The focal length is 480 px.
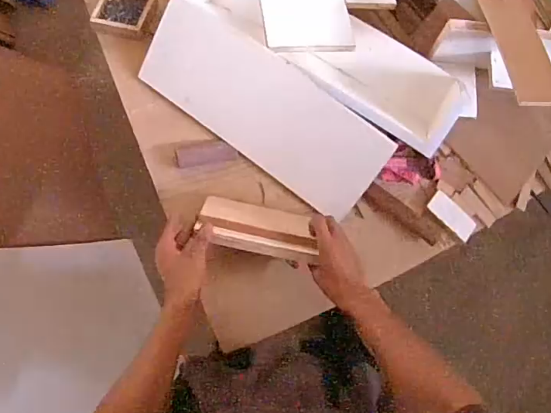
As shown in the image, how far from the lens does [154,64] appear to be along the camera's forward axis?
792mm

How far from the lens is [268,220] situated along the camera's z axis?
72.3 cm

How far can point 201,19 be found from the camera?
73.1 cm

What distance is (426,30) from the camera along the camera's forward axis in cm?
87.2

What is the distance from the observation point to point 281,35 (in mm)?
736
